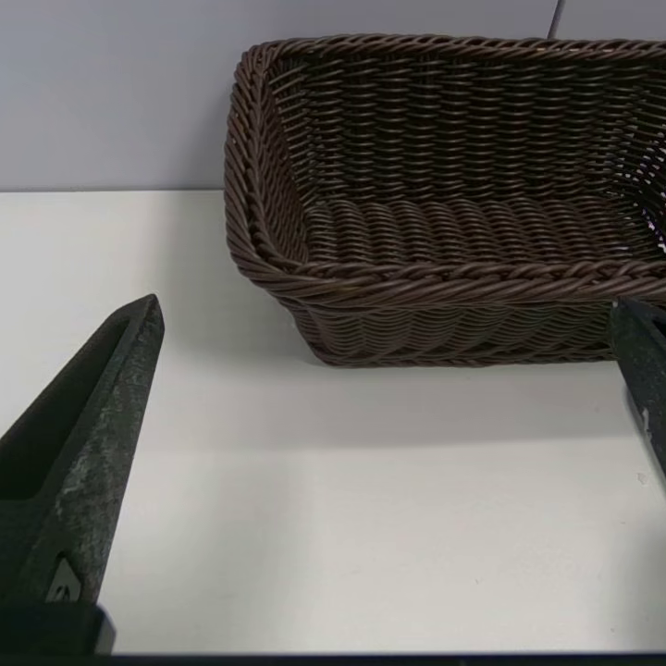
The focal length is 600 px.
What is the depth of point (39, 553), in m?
0.067
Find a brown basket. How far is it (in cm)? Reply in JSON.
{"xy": [559, 269], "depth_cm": 23.6}
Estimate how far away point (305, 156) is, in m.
0.370
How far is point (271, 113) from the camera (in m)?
0.337
